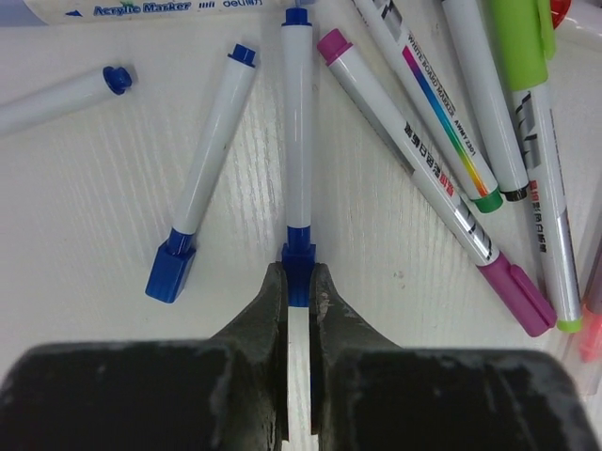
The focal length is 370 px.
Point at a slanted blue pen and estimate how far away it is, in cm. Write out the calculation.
Pixel: (207, 164)
Opposite edges: (160, 300), (244, 47)
Span in the image = sqrt((244 - 160)^2 + (300 - 47)^2) = 267 px
True span ≈ 10.2 cm
Distance = focal length * true span / span in the image = 370 * 10.2 / 267 = 14.1 cm
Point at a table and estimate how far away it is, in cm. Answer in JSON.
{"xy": [94, 235], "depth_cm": 15.5}
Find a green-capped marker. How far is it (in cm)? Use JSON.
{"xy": [522, 47], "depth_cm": 11.0}
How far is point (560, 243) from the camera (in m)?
0.131
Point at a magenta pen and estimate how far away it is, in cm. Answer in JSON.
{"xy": [433, 181], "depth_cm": 12.7}
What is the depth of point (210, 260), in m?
0.155
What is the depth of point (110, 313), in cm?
16.9
